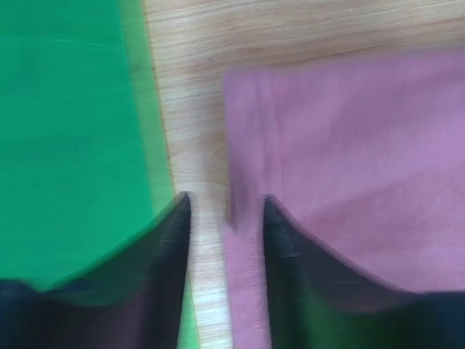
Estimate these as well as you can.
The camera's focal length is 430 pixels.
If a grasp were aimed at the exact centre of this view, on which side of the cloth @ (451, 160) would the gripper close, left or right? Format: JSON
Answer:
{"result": "left"}
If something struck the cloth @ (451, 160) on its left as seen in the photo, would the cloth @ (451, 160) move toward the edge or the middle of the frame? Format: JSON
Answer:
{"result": "the edge"}
